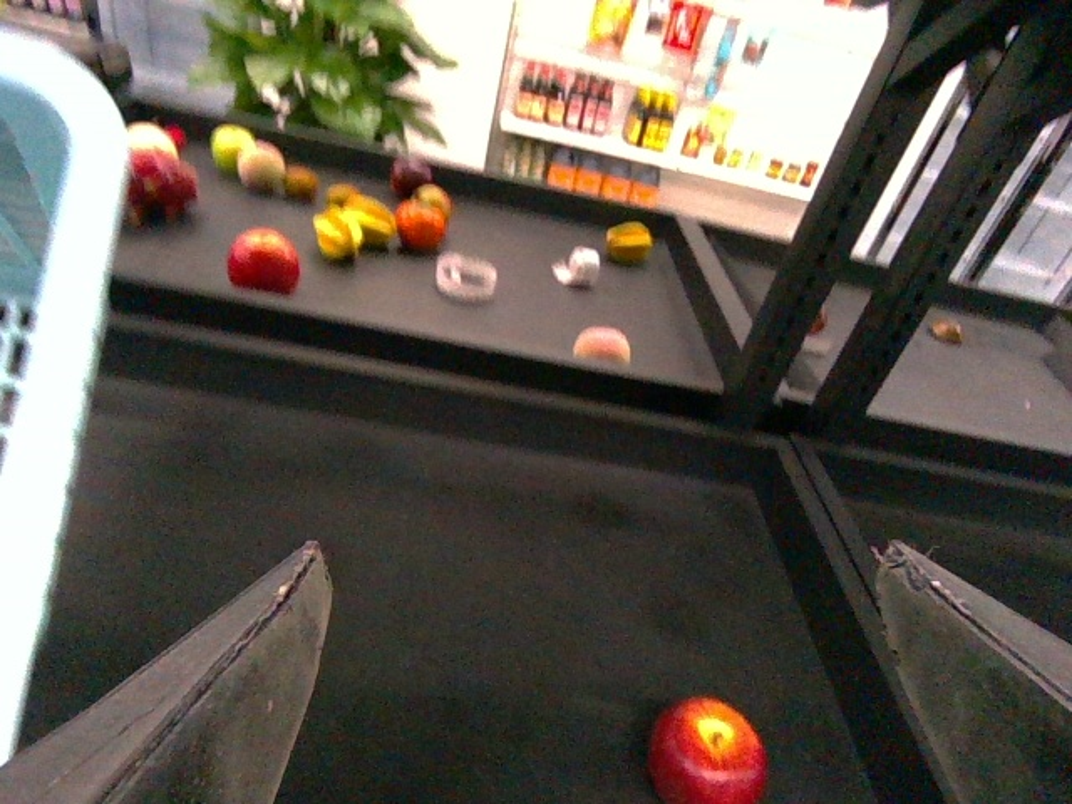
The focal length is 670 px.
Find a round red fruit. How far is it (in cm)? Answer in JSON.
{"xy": [707, 747], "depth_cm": 46.8}
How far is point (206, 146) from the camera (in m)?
1.360
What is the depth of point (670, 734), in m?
0.484
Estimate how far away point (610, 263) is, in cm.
131.8
